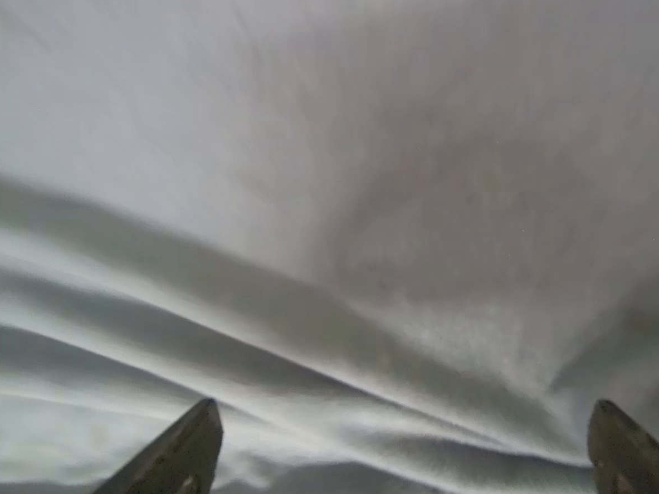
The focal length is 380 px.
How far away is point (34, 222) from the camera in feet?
0.54

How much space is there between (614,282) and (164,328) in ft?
0.53

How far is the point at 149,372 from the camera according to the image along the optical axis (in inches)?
6.80

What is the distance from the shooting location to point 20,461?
0.702ft

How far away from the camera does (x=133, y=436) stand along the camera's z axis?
0.19 meters

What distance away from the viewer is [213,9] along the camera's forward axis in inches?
4.65

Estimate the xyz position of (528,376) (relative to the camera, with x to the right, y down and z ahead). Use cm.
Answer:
(6.7, 4.1, 11.8)

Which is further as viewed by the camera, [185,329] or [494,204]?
[185,329]

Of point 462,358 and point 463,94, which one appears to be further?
point 462,358

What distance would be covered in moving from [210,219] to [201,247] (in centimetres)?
1.1

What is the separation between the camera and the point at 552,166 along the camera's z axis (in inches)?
3.88

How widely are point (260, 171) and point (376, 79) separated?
4.7 cm

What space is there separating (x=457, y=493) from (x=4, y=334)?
0.641 feet

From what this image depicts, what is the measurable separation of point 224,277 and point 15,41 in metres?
0.10

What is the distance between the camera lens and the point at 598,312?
105 mm

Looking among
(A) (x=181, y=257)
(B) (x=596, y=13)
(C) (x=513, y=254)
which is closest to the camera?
(B) (x=596, y=13)

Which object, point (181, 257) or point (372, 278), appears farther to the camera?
point (181, 257)

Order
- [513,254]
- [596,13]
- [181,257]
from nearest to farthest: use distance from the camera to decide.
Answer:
[596,13]
[513,254]
[181,257]

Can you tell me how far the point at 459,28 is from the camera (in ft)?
0.32

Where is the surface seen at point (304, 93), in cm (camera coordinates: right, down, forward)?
(-0.7, -4.5, 11.7)

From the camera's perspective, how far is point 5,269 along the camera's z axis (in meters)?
0.18

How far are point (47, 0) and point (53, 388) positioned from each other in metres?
0.14

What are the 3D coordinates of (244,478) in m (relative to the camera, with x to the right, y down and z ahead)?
(-0.034, 0.093, 0.181)
